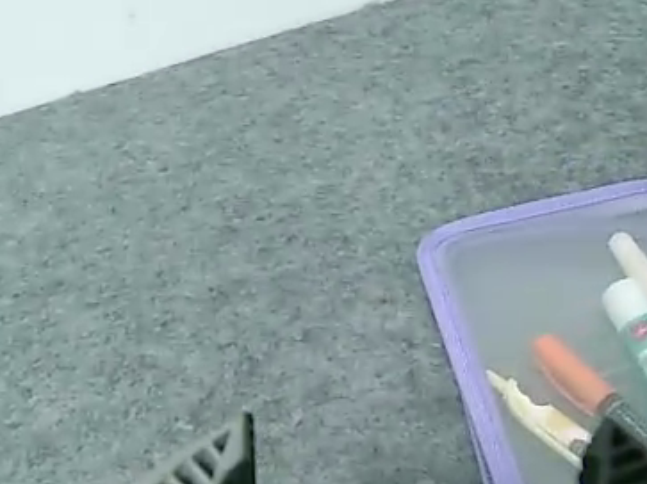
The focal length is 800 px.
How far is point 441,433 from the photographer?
1.086ft

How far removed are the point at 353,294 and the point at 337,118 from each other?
14.3 centimetres

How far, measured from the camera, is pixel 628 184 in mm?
421

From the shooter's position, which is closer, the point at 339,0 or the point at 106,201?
the point at 106,201

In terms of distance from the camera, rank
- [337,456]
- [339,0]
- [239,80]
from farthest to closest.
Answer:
[339,0], [239,80], [337,456]

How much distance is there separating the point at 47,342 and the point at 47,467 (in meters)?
0.071

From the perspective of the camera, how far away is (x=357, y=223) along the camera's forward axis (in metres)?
0.426

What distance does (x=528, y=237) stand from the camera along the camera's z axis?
404 mm

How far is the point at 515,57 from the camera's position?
518 mm

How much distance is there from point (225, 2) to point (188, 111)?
8.2cm

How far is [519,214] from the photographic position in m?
0.411

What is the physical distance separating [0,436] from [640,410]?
0.274 m

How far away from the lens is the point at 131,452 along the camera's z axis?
33.8 cm

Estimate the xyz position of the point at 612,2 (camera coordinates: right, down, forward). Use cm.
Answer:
(19.1, -15.8, 55.1)

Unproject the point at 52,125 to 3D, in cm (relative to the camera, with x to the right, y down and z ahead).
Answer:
(-17.1, -7.3, 51.4)

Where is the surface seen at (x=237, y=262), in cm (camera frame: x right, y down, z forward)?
(-4.4, 1.1, 41.4)

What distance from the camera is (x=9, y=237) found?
44.4 cm

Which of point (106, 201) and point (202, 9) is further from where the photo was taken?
point (202, 9)

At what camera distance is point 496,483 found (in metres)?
0.304

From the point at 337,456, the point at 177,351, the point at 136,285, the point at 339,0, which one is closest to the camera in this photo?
the point at 337,456

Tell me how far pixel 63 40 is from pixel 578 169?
0.320 meters

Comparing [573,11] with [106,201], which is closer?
[106,201]

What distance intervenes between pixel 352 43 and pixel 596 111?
0.167 metres
